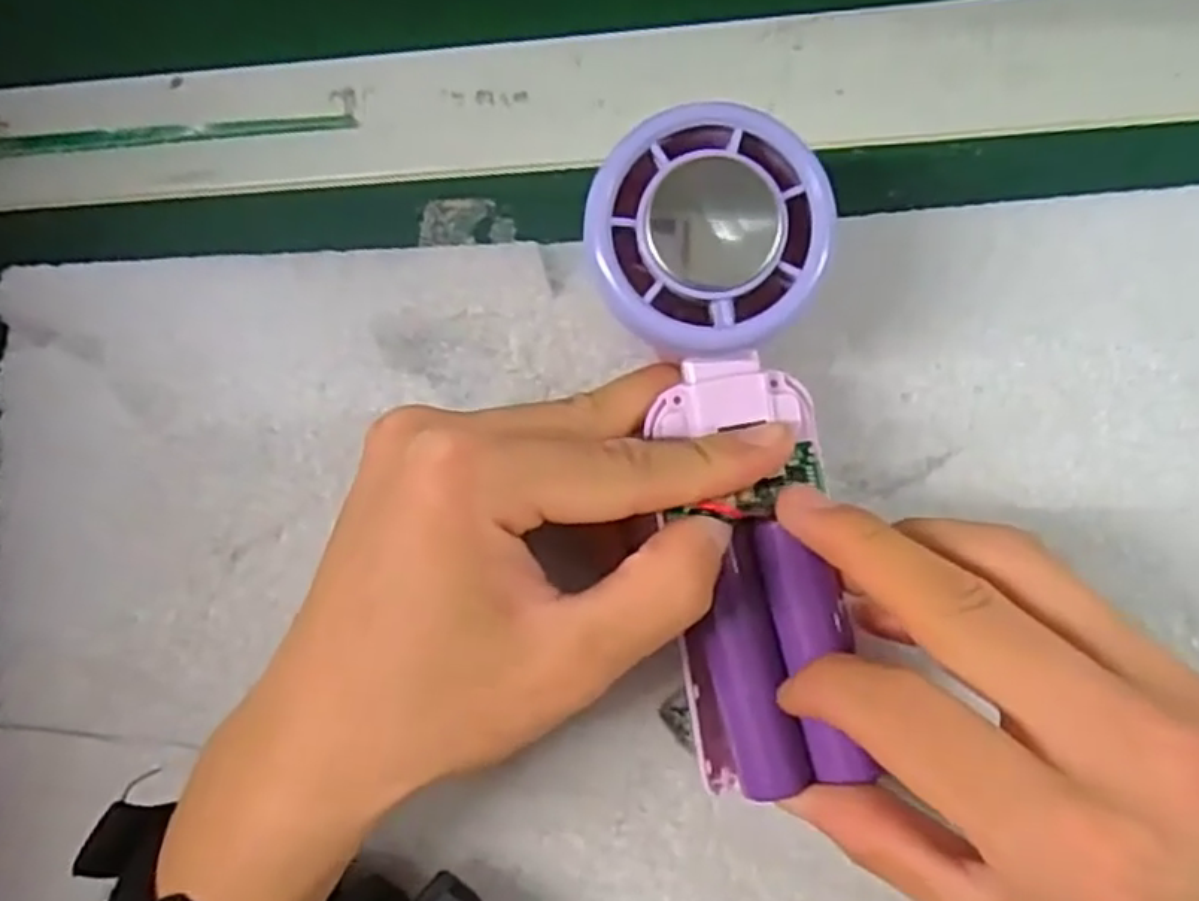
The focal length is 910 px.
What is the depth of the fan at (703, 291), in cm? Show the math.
Opposite edges: (699, 102), (755, 801)
True size ≈ 16.8 cm
Size in the image = √((755 − 699)² + (801 − 102)²) = 701 px
Depth = focal length × true size / size in the image = 910 × 16.8 / 701 = 21.8 cm
